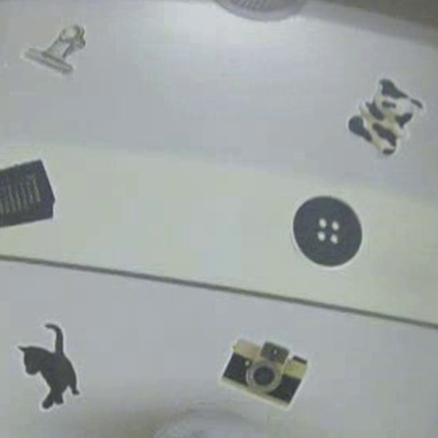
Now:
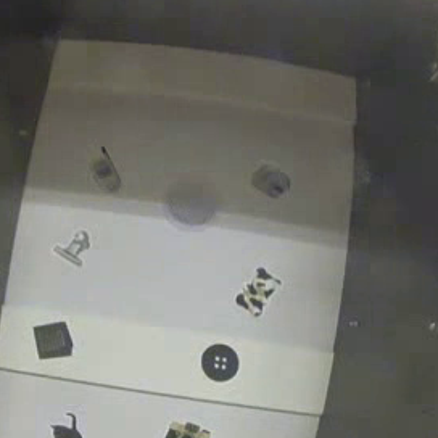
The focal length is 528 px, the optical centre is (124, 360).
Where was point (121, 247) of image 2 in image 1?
[141, 45]
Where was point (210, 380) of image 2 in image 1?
[309, 263]
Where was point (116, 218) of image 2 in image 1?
[131, 5]
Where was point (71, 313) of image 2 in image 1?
[54, 147]
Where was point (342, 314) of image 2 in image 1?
out of view
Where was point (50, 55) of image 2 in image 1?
out of view
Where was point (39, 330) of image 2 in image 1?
out of view
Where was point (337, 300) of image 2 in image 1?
out of view
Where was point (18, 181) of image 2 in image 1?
out of view
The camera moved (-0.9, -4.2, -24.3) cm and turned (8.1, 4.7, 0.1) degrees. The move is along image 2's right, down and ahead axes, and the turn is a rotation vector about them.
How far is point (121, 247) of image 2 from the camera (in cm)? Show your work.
Match in image 1: (141, 45)
Lens distortion: too large to triangulate
Depth by eye ≈ 52.6 cm
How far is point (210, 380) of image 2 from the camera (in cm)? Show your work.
Match in image 1: (309, 263)
Lens distortion: too large to triangulate
Depth by eye ≈ 51.5 cm
